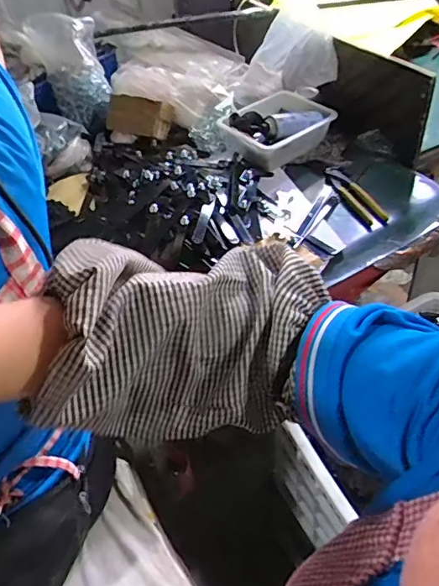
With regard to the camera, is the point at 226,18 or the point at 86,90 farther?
the point at 226,18

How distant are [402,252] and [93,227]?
0.622 metres

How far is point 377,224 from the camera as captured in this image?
3.375 feet

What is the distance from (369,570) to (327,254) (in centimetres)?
72.7

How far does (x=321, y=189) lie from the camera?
3.636 ft

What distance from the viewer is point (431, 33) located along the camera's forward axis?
2.182 meters

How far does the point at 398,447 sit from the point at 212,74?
1137 mm

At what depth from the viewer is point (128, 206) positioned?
3.390ft

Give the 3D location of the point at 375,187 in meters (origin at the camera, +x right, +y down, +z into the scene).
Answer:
(0.338, -0.228, 1.085)

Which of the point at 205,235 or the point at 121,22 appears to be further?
the point at 121,22

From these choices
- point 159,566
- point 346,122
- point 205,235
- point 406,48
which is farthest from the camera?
point 406,48

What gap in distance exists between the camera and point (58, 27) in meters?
1.230

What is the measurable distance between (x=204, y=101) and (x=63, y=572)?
1069 millimetres

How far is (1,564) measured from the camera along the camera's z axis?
1.880 feet

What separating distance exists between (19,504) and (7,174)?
397 millimetres

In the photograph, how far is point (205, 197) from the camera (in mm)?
1034

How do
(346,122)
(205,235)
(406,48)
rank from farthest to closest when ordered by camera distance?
(406,48), (346,122), (205,235)

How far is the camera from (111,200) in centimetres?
107.0

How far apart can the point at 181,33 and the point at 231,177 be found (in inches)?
23.01

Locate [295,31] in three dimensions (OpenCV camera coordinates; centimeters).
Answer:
(19.2, -65.8, 126.2)

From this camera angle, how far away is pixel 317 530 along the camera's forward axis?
990 millimetres

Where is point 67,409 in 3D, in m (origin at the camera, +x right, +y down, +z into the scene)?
(-0.084, 0.064, 0.275)
